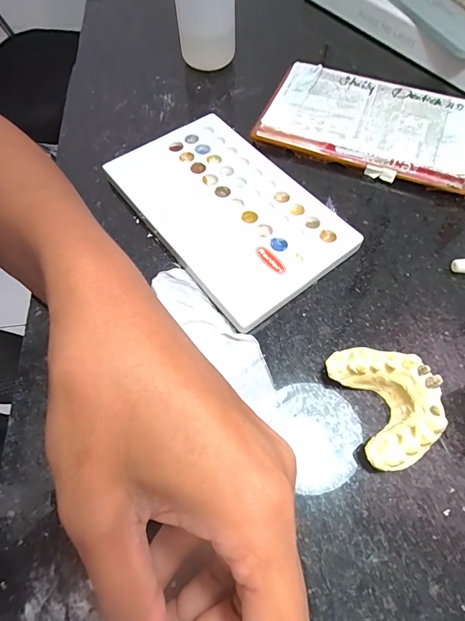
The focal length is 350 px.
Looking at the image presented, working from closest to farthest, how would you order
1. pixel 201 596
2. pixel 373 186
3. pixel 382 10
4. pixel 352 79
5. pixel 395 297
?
pixel 201 596 → pixel 395 297 → pixel 373 186 → pixel 352 79 → pixel 382 10

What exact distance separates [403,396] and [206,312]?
108mm

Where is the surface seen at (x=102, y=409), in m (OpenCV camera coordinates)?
(-0.039, 0.030, 0.106)

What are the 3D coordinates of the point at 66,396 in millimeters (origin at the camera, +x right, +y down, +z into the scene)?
(-51, 26, 108)

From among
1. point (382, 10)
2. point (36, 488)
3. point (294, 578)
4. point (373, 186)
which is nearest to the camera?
point (294, 578)

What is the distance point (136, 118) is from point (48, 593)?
300mm

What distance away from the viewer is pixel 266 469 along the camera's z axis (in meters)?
0.104

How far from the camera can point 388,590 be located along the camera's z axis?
5.54 inches

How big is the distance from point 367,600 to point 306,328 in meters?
0.119

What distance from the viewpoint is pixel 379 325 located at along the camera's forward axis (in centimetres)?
19.4

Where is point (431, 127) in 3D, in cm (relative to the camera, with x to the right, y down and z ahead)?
(14.1, -12.9, 24.8)

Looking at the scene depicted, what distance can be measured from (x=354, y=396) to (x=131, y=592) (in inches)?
4.87

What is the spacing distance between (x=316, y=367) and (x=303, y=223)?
89 mm

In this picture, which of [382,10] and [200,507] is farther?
[382,10]

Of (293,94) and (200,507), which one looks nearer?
(200,507)

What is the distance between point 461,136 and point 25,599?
1.155 ft

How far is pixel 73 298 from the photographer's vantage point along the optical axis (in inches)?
4.84

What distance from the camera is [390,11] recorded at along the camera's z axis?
301 mm

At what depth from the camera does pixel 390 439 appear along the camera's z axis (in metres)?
0.152

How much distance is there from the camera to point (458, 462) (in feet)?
0.530

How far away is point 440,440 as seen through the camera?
0.166 m

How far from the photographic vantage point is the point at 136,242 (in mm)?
226
